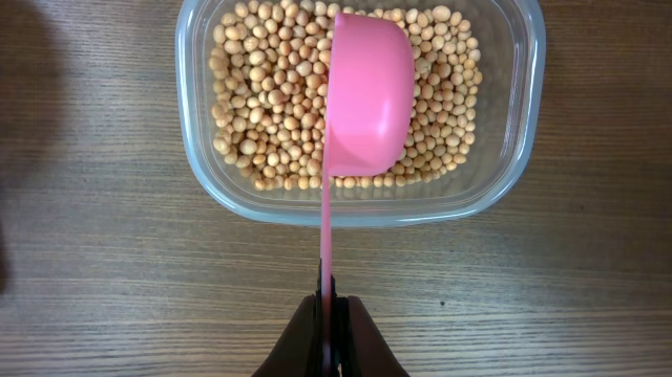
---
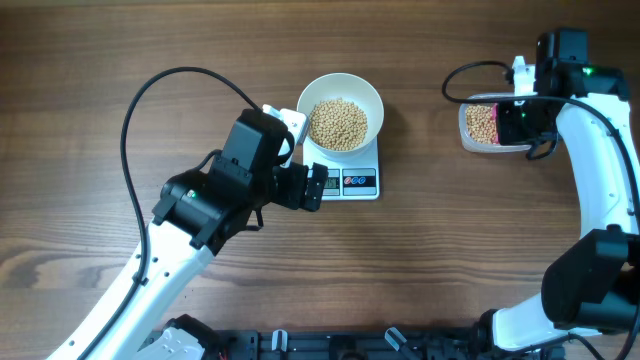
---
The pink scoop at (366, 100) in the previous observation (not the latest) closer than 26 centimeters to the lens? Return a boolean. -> True
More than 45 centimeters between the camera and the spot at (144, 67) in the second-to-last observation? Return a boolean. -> False
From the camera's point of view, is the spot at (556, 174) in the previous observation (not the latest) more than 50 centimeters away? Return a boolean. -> False
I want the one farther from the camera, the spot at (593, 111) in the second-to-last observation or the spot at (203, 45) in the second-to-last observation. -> spot at (593, 111) in the second-to-last observation
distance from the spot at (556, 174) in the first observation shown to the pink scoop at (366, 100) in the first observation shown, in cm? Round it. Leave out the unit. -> 19
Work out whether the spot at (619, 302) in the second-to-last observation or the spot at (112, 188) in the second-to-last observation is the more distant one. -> spot at (619, 302) in the second-to-last observation
